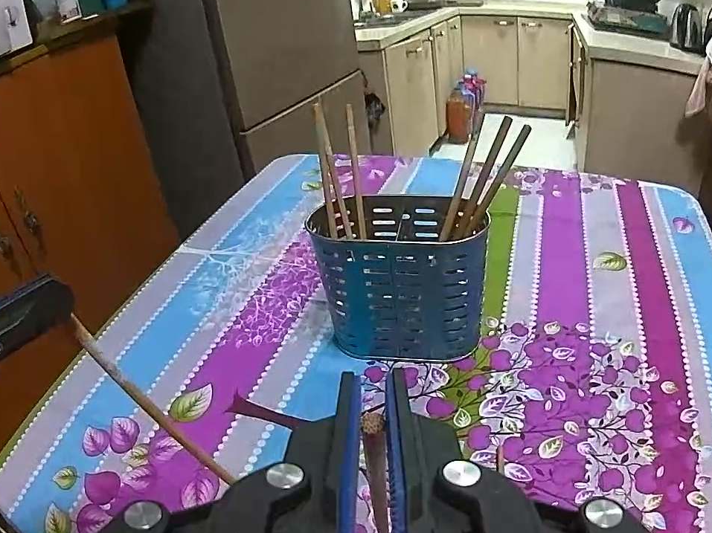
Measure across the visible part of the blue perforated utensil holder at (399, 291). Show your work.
True span ~ 14.0 cm
Edge pixels: (321, 274), (484, 280)
Apparent span = sqrt((484 - 321)**2 + (280 - 274)**2) = 163 px
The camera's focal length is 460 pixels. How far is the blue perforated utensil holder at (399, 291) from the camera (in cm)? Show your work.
Distance = focal length * true span / apparent span = 460 * 14.0 / 163 = 39.5 cm
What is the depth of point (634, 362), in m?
0.393
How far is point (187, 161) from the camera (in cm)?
109.4
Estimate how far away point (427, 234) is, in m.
0.426
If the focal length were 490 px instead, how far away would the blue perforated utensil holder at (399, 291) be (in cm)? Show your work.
Distance = focal length * true span / apparent span = 490 * 14.0 / 163 = 42.1 cm
